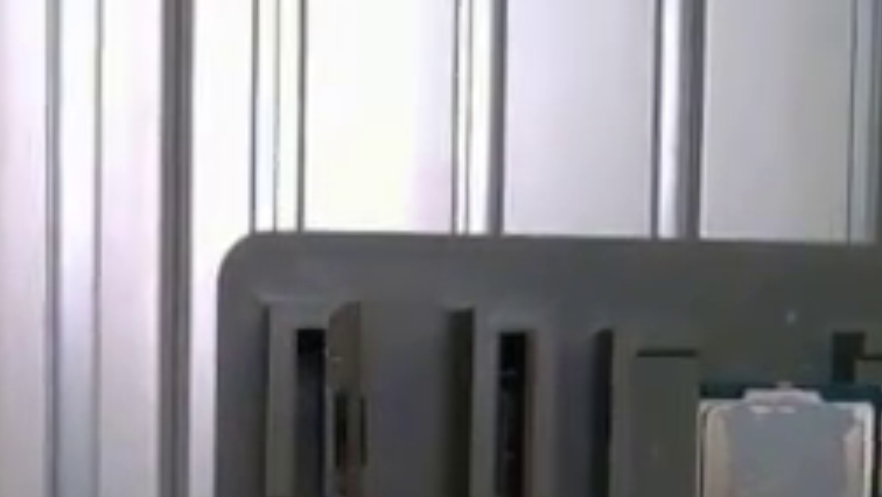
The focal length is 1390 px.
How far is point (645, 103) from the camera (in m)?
0.270
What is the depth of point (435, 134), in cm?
26.9
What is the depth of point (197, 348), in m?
0.270
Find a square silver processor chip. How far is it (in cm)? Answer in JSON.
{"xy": [785, 456], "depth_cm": 25.6}
